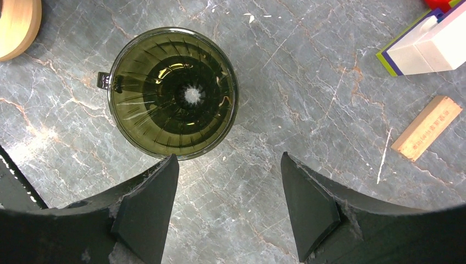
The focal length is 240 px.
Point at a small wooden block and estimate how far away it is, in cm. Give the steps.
Location: (442, 110)
Endpoints: (401, 154), (451, 100)
Apparent size = √((451 - 401)² + (154 - 100)²) = 74 px
Physical size ≈ 7.6 cm
Depth = focal length · physical size / apparent size = 240 · 7.6 / 74 = 24.6 cm
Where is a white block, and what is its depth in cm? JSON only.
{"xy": [440, 46], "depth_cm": 18.4}
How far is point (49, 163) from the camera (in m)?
0.287
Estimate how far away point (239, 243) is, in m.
0.300
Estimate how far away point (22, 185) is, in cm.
29.3
